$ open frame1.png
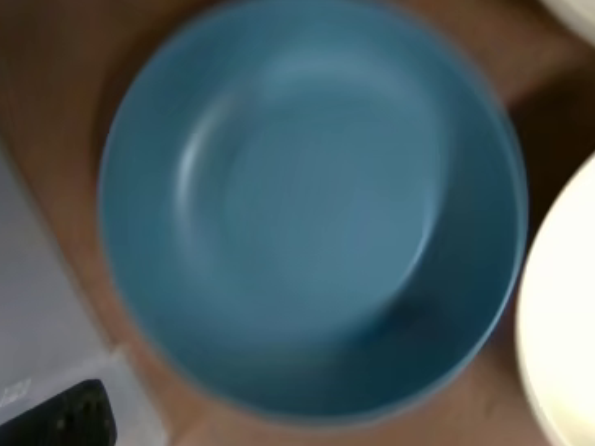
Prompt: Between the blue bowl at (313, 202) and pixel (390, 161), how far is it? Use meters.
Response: 0.05 meters

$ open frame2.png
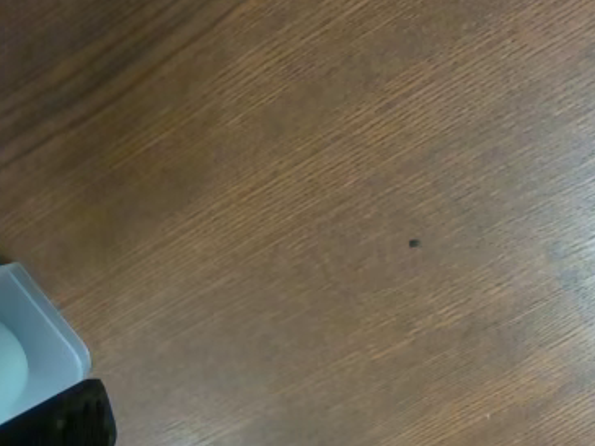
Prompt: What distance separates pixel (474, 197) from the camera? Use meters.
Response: 0.25 meters

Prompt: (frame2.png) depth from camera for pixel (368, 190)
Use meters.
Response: 0.26 meters

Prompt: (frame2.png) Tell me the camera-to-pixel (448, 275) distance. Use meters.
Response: 0.26 meters

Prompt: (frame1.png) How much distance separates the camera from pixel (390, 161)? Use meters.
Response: 0.28 meters

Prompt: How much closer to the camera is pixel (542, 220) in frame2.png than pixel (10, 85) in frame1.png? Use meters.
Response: 0.09 meters

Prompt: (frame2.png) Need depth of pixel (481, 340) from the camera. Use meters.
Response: 0.26 meters

